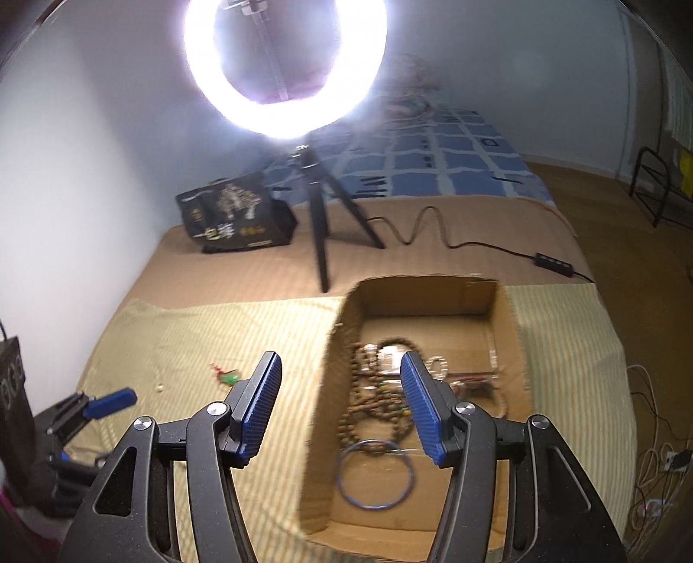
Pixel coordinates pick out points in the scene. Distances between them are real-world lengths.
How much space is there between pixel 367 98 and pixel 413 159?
40.5 cm

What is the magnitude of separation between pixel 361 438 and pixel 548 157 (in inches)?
69.98

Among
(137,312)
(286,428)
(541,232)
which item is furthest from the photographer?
(137,312)

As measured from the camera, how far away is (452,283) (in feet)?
0.863

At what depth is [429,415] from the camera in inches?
2.98

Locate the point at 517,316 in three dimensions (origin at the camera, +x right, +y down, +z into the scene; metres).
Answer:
(0.212, 0.035, 0.269)

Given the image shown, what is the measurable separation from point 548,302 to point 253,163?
3.649 ft

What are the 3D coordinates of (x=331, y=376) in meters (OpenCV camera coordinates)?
(-0.009, 0.081, 0.232)

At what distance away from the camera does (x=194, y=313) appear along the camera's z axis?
1.336ft

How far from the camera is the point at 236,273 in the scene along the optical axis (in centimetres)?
45.8

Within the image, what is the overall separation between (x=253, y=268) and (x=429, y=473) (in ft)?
1.347

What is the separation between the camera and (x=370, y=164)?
0.687m

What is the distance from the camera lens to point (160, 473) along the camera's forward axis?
4.7cm

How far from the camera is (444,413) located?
7.4 centimetres

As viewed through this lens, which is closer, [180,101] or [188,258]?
[188,258]

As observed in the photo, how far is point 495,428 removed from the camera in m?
0.062

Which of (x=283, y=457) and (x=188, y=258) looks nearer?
(x=283, y=457)

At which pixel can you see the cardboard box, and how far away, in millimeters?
(425, 298), 285 millimeters
